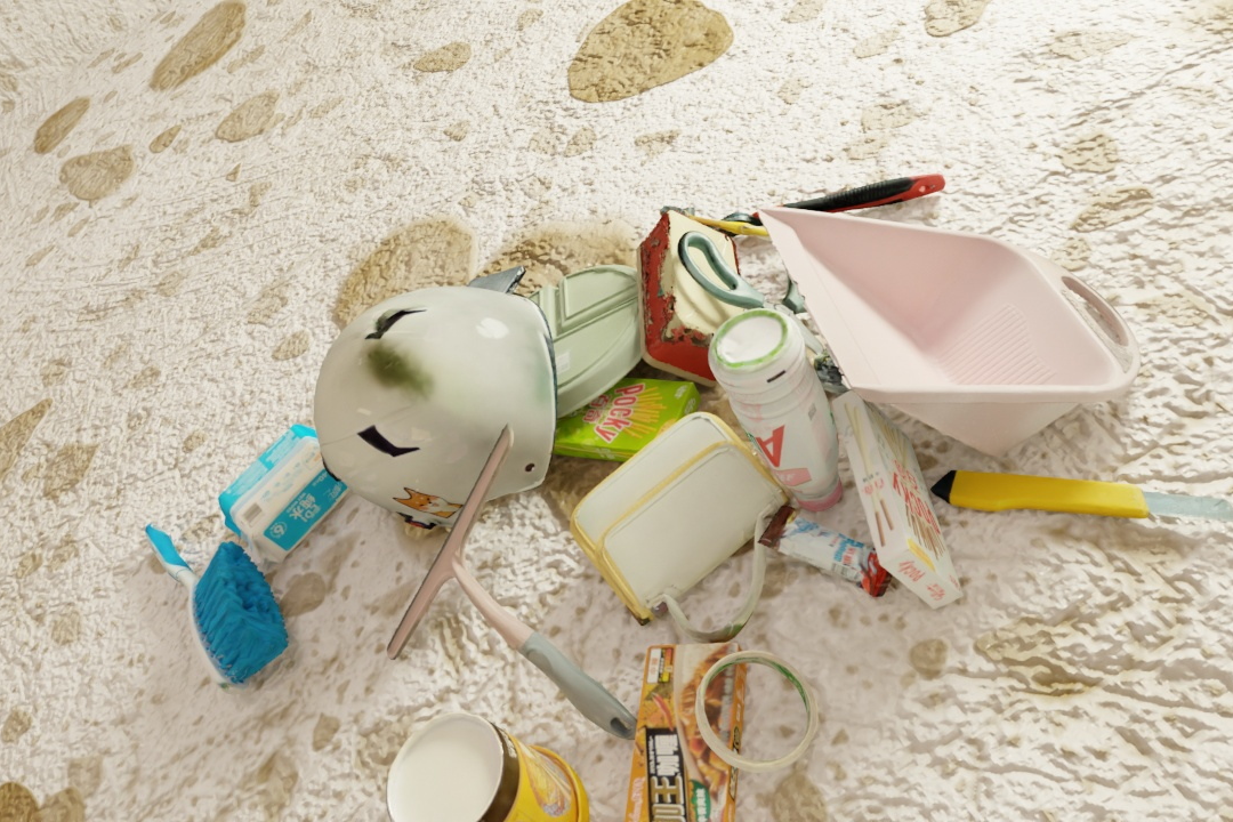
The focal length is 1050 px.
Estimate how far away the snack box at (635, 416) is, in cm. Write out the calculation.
Edge pixels: (564, 456), (686, 381)
Real size ≈ 13.6 cm
Apparent size = √((686 − 564)² + (456 − 381)²) = 143 px
Distance from the camera = focal length × real size ÷ apparent size = 1050 × 13.6 ÷ 143 = 99.9 cm
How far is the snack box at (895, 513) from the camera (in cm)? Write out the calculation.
Edge pixels: (858, 395), (930, 606)
Real size ≈ 16.7 cm
Apparent size = √((930 − 858)² + (606 − 395)²) = 223 px
Distance from the camera = focal length × real size ÷ apparent size = 1050 × 16.7 ÷ 223 = 78.6 cm
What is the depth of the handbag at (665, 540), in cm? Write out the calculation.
Edge pixels: (616, 468), (744, 626)
Real size ≈ 16.6 cm
Apparent size = √((744 − 616)² + (626 − 468)²) = 203 px
Distance from the camera = focal length × real size ÷ apparent size = 1050 × 16.6 ÷ 203 = 85.9 cm
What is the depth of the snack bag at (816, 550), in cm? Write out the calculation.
Edge pixels: (768, 521), (889, 582)
Real size ≈ 10.4 cm
Apparent size = √((889 − 768)² + (582 − 521)²) = 136 px
Distance from the camera = focal length × real size ÷ apparent size = 1050 × 10.4 ÷ 136 = 80.3 cm
